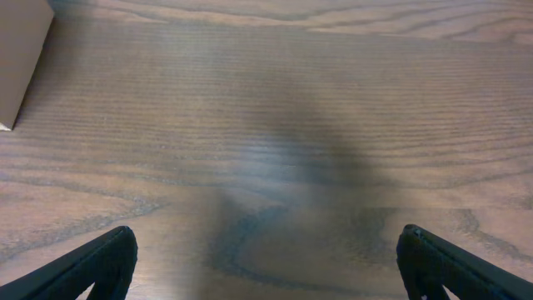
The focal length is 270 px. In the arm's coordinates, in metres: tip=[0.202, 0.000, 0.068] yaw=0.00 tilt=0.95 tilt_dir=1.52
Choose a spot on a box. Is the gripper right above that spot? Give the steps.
Box: at (27, 15)
Spot straight below the gripper: (255, 271)
Gap right in the image ≈ -0.195 m
Gap up in the image ≈ 0.187 m
Image right, in the arm's axes = (cos(yaw), sin(yaw)) = (cos(0.00), sin(0.00)) = (1.000, 0.000)
Image up, in the arm's axes = (-sin(yaw), cos(yaw)) = (0.000, 1.000)
Move = gap right * image right + gap up * image up = -0.195 * (1.000, 0.000) + 0.187 * (0.000, 1.000) = (-0.195, 0.187) m
Target = tip + move = (0.202, 0.000) + (-0.195, 0.187) = (0.007, 0.187) m
Length of the move = sqrt((-0.195)^2 + 0.187^2) = 0.270 m
Lined up (within 0.02 m)? 0.270 >= 0.02, so no
